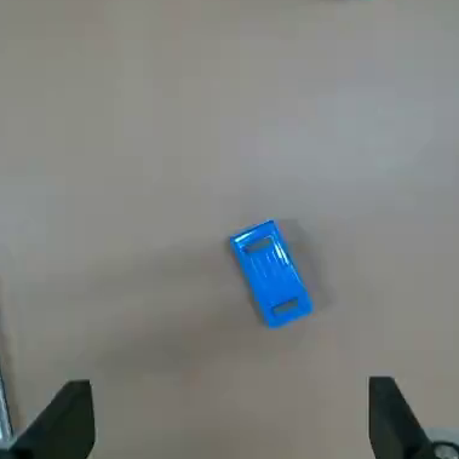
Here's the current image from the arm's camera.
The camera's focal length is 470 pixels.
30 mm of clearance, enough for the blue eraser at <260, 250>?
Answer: nope
